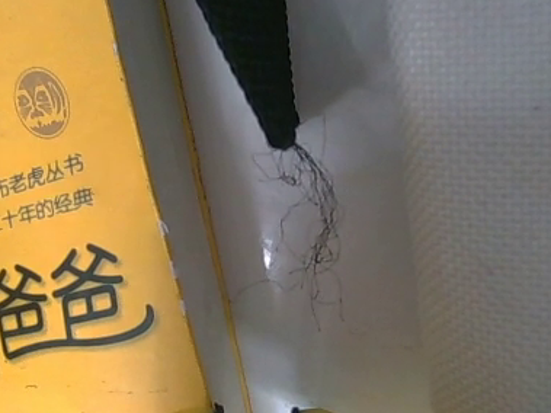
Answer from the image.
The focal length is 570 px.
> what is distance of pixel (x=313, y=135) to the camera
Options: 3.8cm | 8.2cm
8.2cm
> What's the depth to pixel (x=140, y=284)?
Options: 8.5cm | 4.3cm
8.5cm
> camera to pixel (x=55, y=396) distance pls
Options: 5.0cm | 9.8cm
9.8cm
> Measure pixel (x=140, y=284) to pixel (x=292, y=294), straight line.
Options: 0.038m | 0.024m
0.024m
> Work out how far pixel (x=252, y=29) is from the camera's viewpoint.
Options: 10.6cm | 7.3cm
7.3cm
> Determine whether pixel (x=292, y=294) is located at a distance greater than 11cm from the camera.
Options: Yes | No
No
